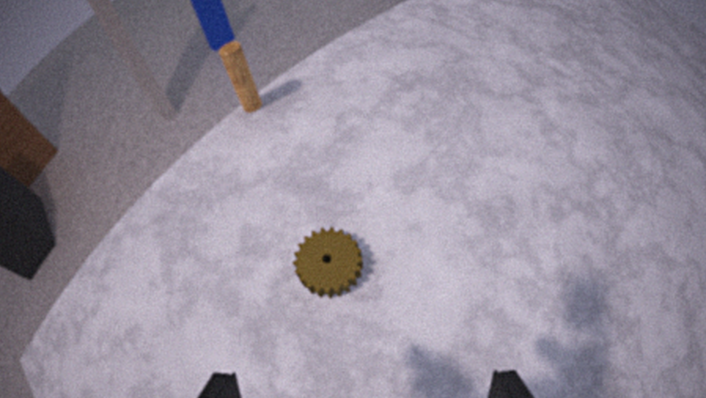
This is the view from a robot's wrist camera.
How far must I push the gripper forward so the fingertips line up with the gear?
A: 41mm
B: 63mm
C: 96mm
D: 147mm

D

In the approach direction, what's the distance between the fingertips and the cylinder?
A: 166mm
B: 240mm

B

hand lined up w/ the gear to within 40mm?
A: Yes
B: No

A

